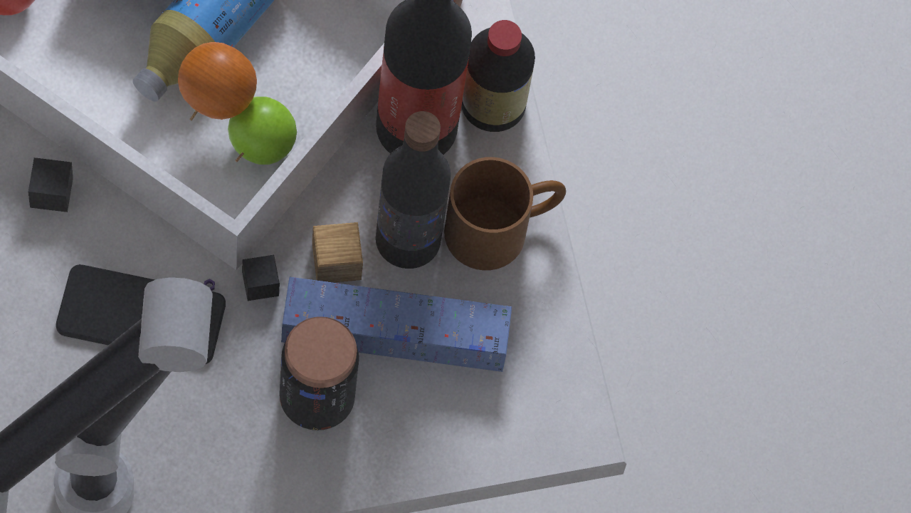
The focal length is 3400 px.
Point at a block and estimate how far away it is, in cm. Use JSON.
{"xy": [337, 252], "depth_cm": 304.8}
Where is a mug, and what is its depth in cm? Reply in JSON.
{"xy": [493, 211], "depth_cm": 311.5}
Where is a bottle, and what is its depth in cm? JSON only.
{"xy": [190, 33], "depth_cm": 309.3}
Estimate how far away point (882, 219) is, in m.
4.01
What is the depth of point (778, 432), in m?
3.89
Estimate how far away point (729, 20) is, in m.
4.10
